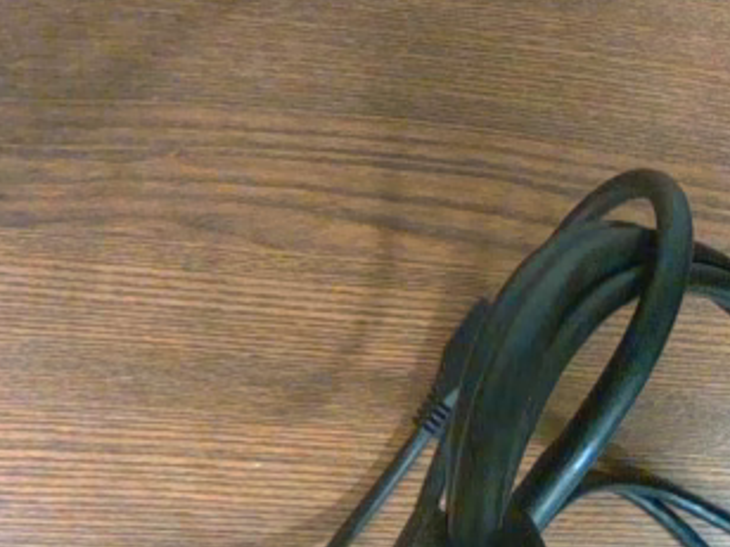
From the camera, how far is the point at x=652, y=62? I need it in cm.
Around 25.3 cm.

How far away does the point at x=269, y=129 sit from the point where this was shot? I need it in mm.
Depth: 245 mm.

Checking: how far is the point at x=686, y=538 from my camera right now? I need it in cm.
Roughly 22.9 cm.

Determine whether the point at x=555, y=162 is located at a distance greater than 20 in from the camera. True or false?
False

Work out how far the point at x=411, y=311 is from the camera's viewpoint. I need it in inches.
About 9.4 in from the camera.

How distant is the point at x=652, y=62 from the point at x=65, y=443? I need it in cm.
That's roughly 21.9 cm.

